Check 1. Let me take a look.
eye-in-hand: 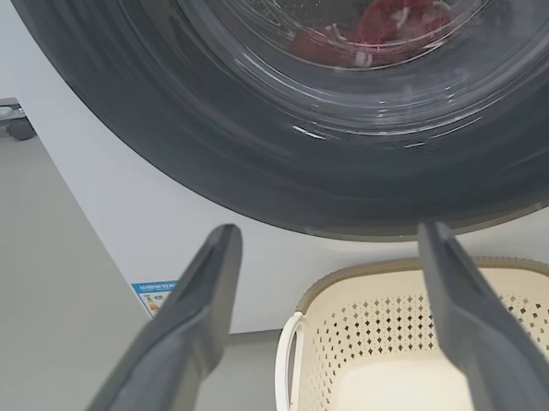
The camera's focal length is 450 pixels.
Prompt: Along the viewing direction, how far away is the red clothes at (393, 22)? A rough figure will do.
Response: 14 inches

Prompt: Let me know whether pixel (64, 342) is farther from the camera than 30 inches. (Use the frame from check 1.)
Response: No

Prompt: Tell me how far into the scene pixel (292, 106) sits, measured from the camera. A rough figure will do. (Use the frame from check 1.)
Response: 13 inches

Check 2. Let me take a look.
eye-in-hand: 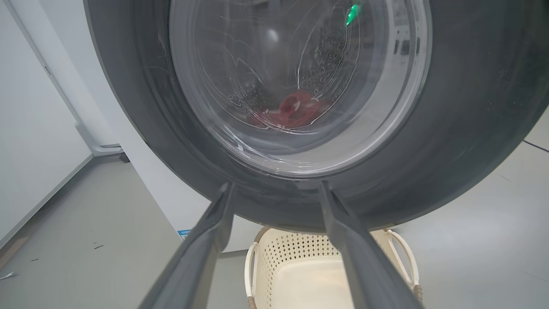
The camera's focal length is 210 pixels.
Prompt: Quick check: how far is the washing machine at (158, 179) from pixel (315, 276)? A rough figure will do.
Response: 15 inches

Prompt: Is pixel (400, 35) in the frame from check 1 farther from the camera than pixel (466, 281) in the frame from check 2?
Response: No

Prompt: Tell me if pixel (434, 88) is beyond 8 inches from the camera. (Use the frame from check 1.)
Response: Yes

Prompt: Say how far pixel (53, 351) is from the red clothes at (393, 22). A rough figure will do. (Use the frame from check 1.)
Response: 18 inches

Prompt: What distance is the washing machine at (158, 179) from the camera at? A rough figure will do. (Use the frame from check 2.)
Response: 14 inches

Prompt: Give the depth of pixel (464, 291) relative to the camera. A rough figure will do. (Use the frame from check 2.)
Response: 18 inches

